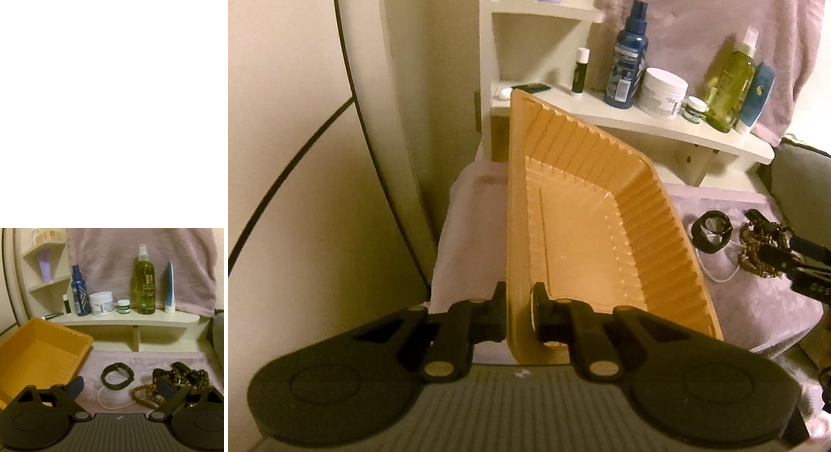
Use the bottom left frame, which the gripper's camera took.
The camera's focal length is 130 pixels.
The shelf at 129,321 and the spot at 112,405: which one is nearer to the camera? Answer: the spot at 112,405
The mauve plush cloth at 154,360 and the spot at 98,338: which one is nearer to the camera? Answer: the mauve plush cloth at 154,360
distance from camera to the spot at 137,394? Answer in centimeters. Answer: approx. 23.4 centimeters
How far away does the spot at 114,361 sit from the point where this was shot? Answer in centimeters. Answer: approx. 32.7 centimeters
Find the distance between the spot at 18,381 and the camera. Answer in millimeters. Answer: approx. 237 millimeters
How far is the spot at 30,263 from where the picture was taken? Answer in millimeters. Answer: approx. 313 millimeters
